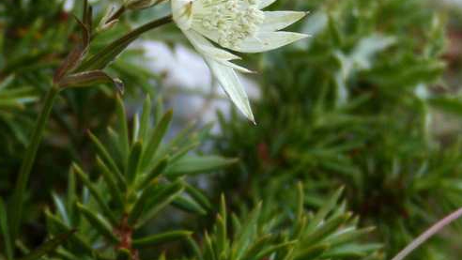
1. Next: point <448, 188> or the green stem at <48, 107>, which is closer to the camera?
the green stem at <48, 107>
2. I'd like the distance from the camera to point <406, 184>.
19.9 centimeters
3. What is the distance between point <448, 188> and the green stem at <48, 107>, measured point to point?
9.8 centimeters
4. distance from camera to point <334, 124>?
19.5 centimeters
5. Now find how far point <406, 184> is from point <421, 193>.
0.4 centimeters
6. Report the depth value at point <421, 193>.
20.0 centimeters
